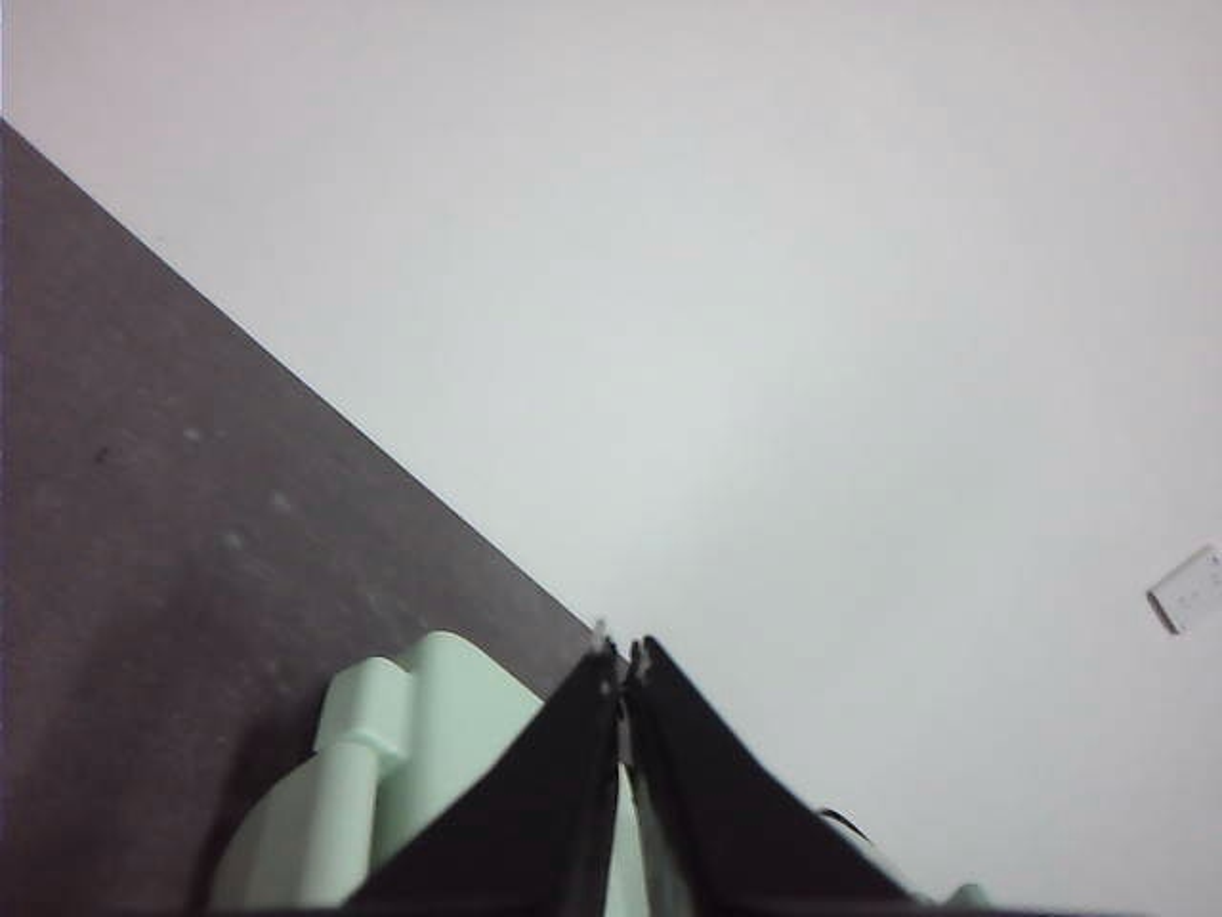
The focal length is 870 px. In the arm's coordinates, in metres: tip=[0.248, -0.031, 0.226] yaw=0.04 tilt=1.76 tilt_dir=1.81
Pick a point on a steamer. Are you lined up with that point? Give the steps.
Steamer: pixel (361, 805)
Where the gripper would land, going straight down: below the picture
Error right in the picture ≈ 0.010 m
Error up in the picture ≈ 0.135 m
Picture right, in the arm's axes = (cos(yaw), sin(yaw)) = (cos(0.04), sin(0.04)) = (0.999, 0.040)
Picture up, in the arm's axes = (-sin(yaw), cos(yaw)) = (-0.040, 0.999)
Move = error right × picture right + error up × picture up = 0.010 × (0.999, 0.040) + 0.135 × (-0.040, 0.999) = (0.005, 0.135) m
New position = tip + move = (0.248, -0.031) + (0.005, 0.135) = (0.253, 0.104) m
Distance to move = √(0.005² + 0.135²) = 0.135 m
Lined up (within 0.02 m)? 0.135 ≥ 0.02, so no
